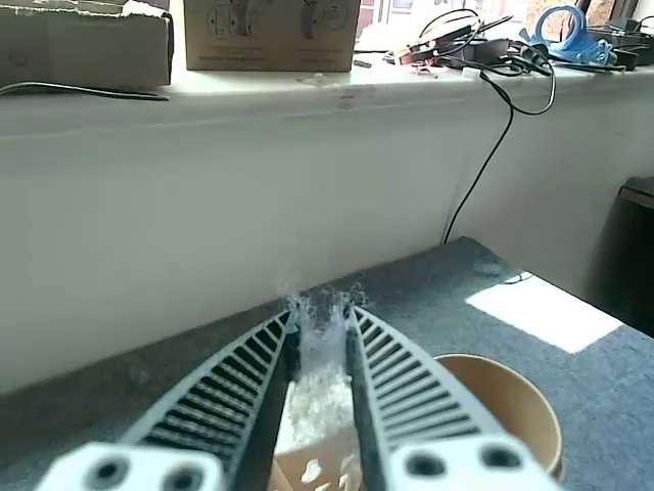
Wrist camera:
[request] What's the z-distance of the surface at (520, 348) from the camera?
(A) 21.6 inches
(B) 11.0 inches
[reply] A
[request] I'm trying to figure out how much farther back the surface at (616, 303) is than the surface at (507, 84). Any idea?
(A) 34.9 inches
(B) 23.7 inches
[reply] B
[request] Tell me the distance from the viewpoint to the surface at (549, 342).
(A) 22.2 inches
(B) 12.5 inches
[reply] A
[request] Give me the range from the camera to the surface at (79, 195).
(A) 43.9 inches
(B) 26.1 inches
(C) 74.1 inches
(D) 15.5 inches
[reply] D
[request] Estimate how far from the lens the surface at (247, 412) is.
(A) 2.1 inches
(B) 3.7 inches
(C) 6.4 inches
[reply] B
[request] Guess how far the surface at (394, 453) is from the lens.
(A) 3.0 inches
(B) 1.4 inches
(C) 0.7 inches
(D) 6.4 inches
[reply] A
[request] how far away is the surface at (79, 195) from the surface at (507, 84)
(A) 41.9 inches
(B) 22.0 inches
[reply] B
